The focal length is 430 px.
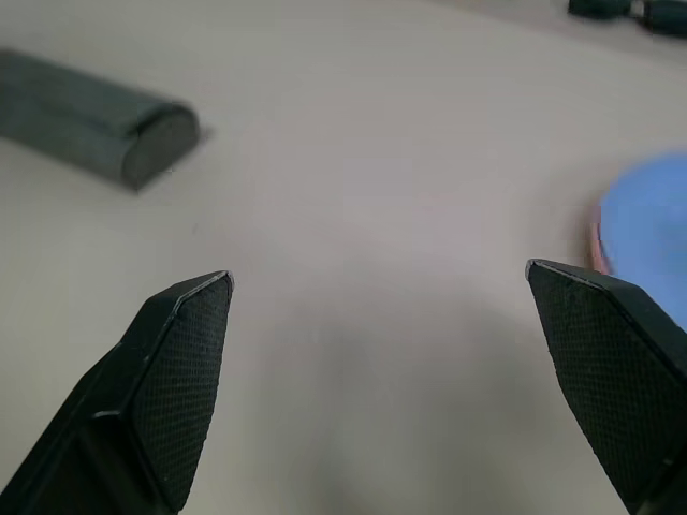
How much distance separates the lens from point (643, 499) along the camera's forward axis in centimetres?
6.3

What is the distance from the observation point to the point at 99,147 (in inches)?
8.58

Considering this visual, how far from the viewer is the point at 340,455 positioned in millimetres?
119

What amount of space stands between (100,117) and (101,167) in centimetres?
2.6

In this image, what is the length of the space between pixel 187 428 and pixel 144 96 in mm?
212

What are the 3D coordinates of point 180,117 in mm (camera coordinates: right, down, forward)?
(-87, -77, 234)

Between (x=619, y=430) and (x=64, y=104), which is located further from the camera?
(x=64, y=104)

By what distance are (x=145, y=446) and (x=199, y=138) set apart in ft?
0.73

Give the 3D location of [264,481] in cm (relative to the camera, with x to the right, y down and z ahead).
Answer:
(-1.9, 5.8, 10.7)

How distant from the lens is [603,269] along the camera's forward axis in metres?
0.17

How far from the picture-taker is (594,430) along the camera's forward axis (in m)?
0.07

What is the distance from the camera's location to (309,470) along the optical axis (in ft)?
0.37

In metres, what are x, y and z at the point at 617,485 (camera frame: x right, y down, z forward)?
(0.046, 0.038, 0.069)

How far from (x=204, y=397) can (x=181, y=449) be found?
1.2 centimetres

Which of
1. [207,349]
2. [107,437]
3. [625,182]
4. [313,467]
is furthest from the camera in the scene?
[625,182]

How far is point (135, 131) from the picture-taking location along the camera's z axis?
0.701ft

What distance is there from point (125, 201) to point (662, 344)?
0.745 feet

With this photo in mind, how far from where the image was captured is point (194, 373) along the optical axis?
0.08m

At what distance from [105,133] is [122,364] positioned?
7.58 inches

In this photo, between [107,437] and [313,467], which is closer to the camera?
[107,437]

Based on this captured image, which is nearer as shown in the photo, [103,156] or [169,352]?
[169,352]

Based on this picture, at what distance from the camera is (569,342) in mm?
84

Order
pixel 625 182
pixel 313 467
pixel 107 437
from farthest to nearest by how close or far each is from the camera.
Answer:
1. pixel 625 182
2. pixel 313 467
3. pixel 107 437
